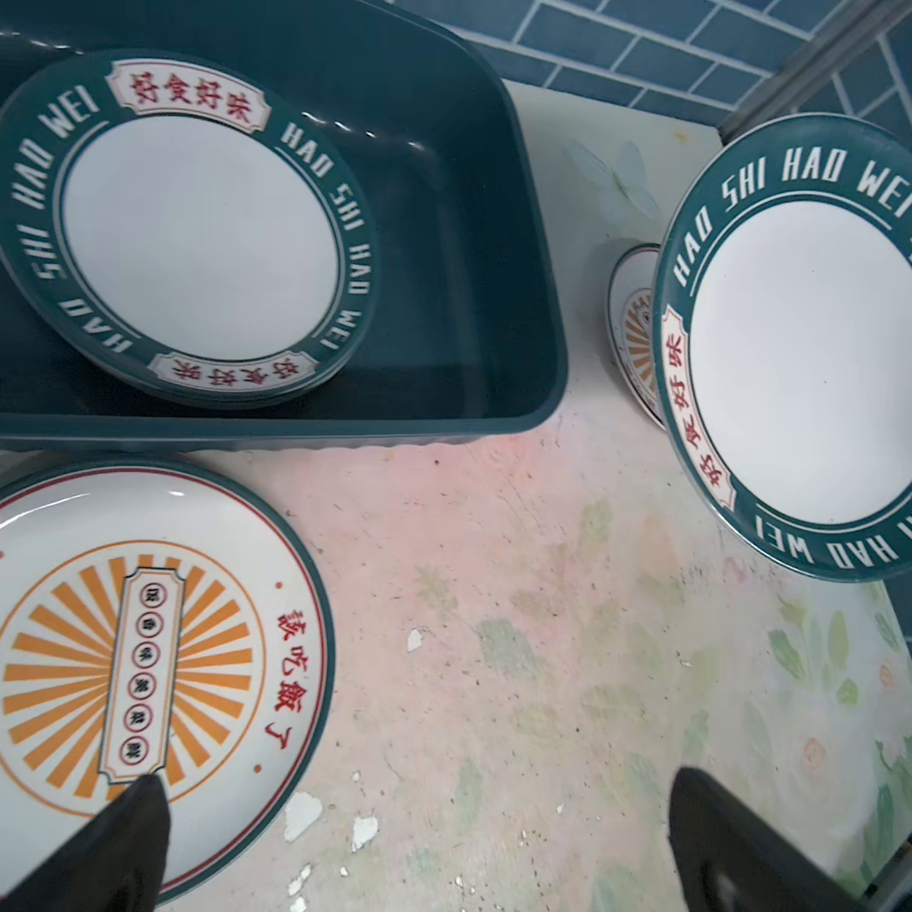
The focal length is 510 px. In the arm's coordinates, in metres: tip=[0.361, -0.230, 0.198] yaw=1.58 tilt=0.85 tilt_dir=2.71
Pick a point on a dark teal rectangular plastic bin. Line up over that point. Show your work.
Dark teal rectangular plastic bin: at (457, 197)
Where the gripper would land: (246, 711)
Offset right in the image ≈ 0.116 m
Offset up in the image ≈ 0.324 m
Image right, in the arm's axes = (cos(yaw), sin(yaw)) = (cos(1.58), sin(1.58)) = (-0.009, 1.000)
Image up, in the arm's axes = (-sin(yaw), cos(yaw)) = (-1.000, -0.009)
Move = offset right · image right + offset up · image up = 0.116 · (-0.009, 1.000) + 0.324 · (-1.000, -0.009) = (-0.325, 0.113) m
Target = tip + move = (0.361, -0.230) + (-0.325, 0.113) = (0.036, -0.117) m
Length of the move = √((-0.325)² + 0.113²) = 0.344 m
Lined up before the move (within 0.02 m)? 0.344 ≥ 0.02, so no
